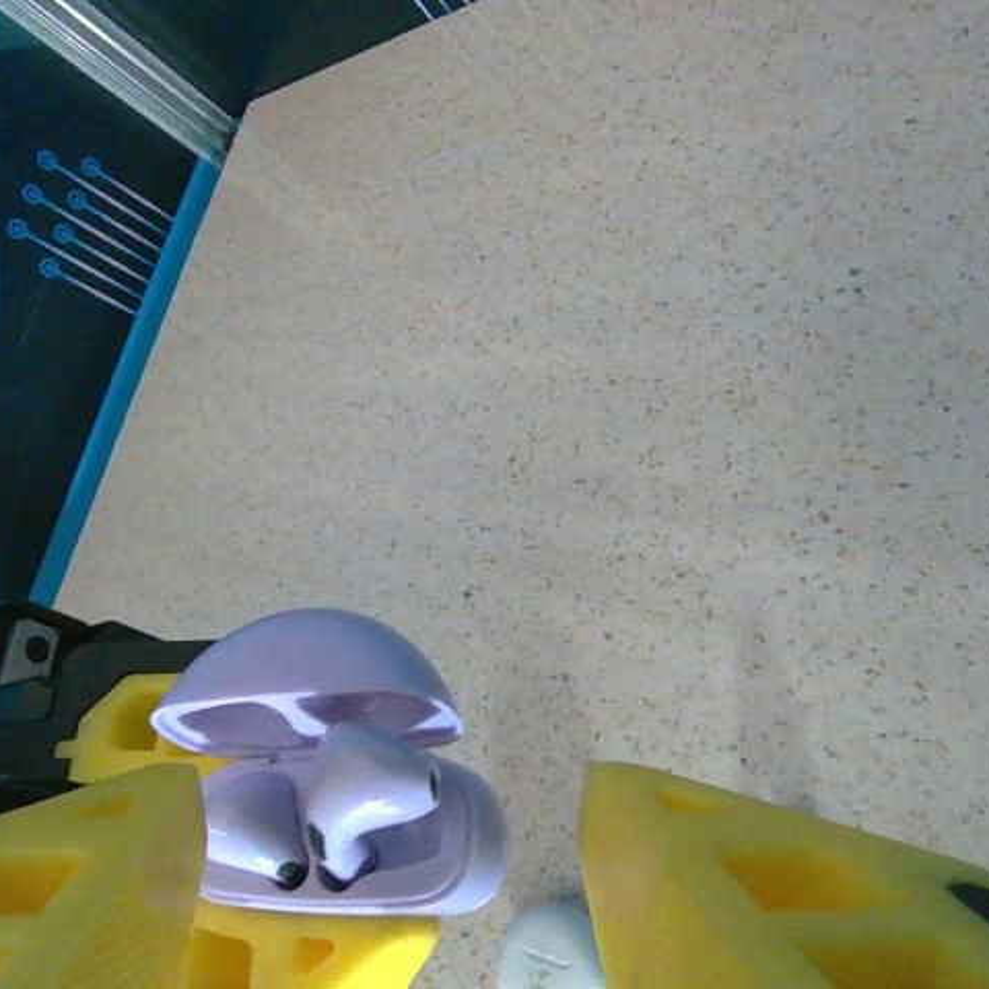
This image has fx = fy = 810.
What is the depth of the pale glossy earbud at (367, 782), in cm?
11.2
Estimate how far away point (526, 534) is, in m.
0.398
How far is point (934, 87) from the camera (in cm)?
33.1
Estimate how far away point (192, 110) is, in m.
0.829
